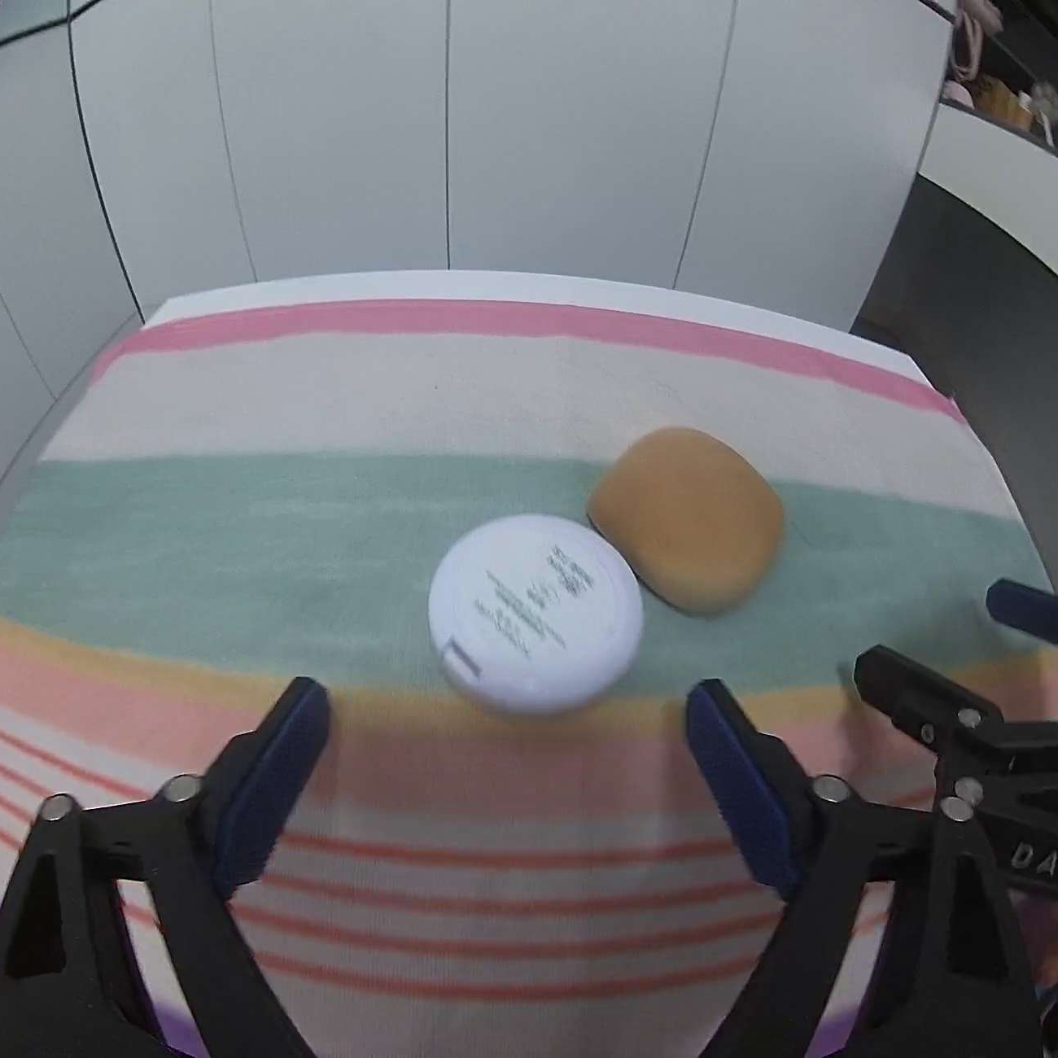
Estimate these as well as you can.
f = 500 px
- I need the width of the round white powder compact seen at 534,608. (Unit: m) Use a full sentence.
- The round white powder compact seen at 534,608 has a width of 0.055 m.
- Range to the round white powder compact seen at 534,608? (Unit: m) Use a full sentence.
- Looking through the camera, the round white powder compact seen at 534,608 is about 0.124 m away.
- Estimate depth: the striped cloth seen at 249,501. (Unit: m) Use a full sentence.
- The striped cloth seen at 249,501 appears at a camera distance of 0.159 m.
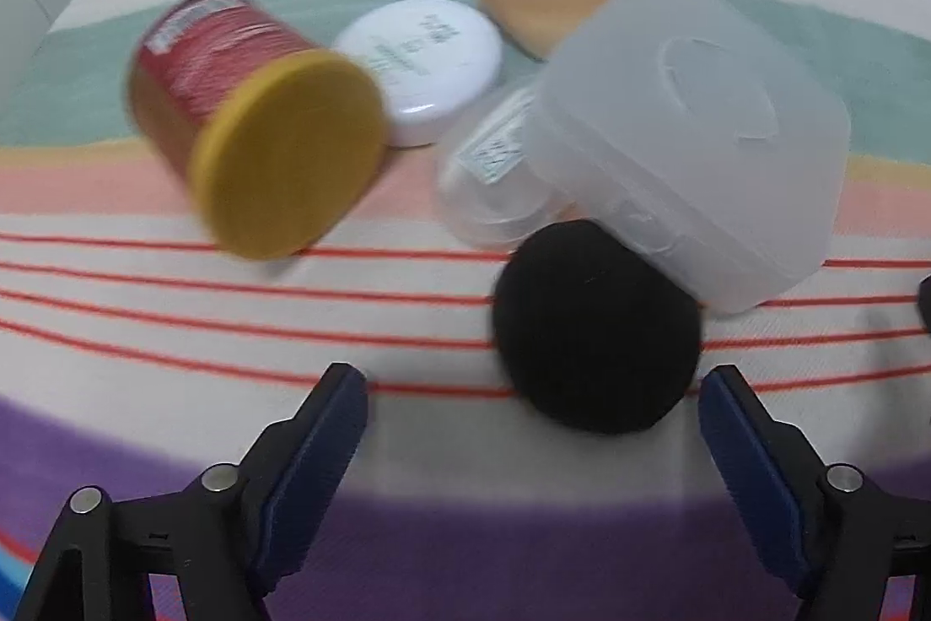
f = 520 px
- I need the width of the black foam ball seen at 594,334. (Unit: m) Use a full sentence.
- The black foam ball seen at 594,334 has a width of 0.053 m.
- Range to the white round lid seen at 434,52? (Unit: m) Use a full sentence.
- Looking through the camera, the white round lid seen at 434,52 is about 0.151 m away.
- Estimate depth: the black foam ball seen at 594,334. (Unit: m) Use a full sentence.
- The black foam ball seen at 594,334 appears at a camera distance of 0.117 m.
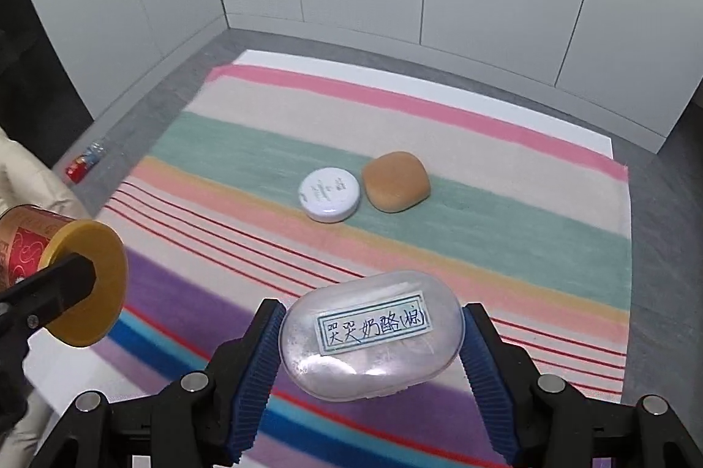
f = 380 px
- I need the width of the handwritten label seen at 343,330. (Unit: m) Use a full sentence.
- The handwritten label seen at 343,330 has a width of 0.012 m.
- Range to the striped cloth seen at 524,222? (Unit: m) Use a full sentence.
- Looking through the camera, the striped cloth seen at 524,222 is about 0.347 m away.
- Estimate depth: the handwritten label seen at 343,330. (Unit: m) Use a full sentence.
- The handwritten label seen at 343,330 appears at a camera distance of 0.109 m.
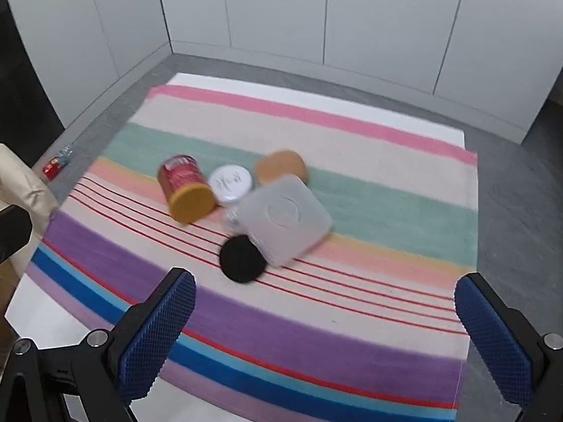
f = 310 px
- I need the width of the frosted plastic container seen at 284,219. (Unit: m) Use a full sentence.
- The frosted plastic container seen at 284,219 has a width of 0.084 m.
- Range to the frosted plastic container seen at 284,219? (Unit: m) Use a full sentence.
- Looking through the camera, the frosted plastic container seen at 284,219 is about 0.319 m away.
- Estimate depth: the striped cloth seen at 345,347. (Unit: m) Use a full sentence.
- The striped cloth seen at 345,347 appears at a camera distance of 0.274 m.
